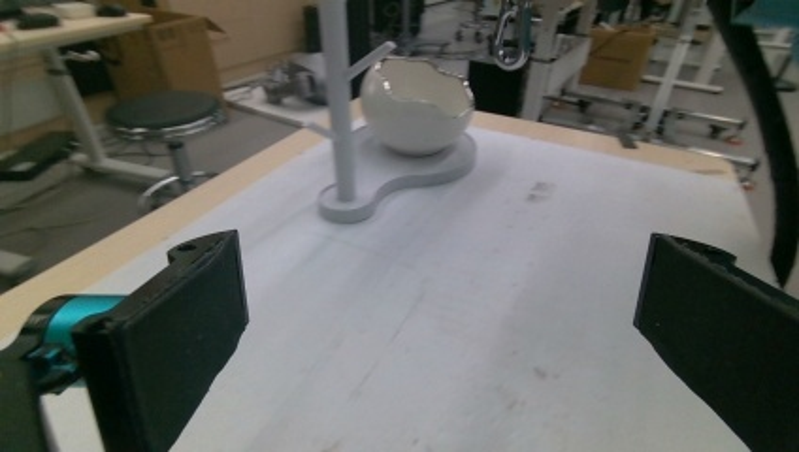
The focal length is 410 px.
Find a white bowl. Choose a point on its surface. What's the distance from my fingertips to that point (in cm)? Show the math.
Where the fingertips would meet: pixel (436, 248), depth ≈ 11.2 cm
White bowl: pixel (394, 102), depth ≈ 43.2 cm
Forward = object depth - fingertip depth = 43.2 - 11.2 = 32.0 cm
Right of the fingertips ≈ -1.4 cm
Down from the fingertips ≈ -13.6 cm
Straight-line distance = sqrt(forward^2 + right^2 + down^2) = sqrt(32.0^2 + (-1.4)^2 + (-13.6)^2) = 34.8 cm
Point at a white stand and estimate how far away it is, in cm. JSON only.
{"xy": [389, 174], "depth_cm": 45.5}
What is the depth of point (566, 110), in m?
2.481
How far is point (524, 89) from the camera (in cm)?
202.5
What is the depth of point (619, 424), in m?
0.239
